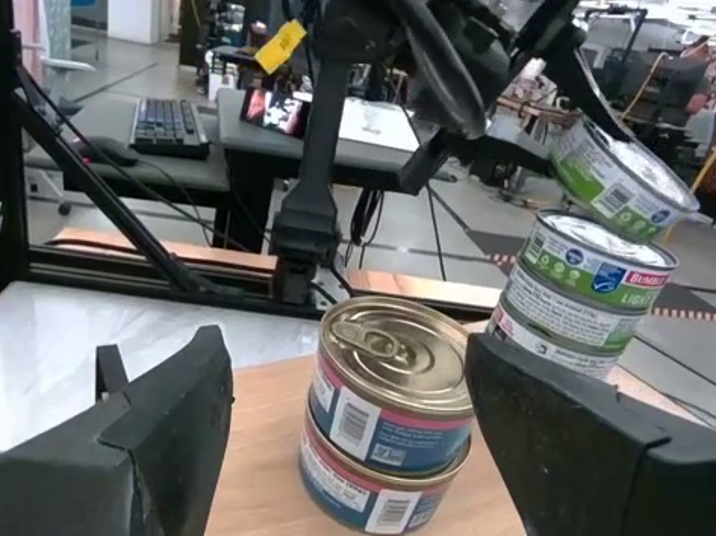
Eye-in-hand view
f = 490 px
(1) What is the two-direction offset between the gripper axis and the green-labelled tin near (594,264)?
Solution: 15.5 cm right, 4.3 cm down
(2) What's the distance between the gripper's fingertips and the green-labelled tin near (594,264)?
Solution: 23.6 cm
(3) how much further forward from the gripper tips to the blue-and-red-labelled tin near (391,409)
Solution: 7.1 cm
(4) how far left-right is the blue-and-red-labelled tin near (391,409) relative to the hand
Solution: 2.2 cm right
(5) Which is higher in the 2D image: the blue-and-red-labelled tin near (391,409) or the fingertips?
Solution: the fingertips
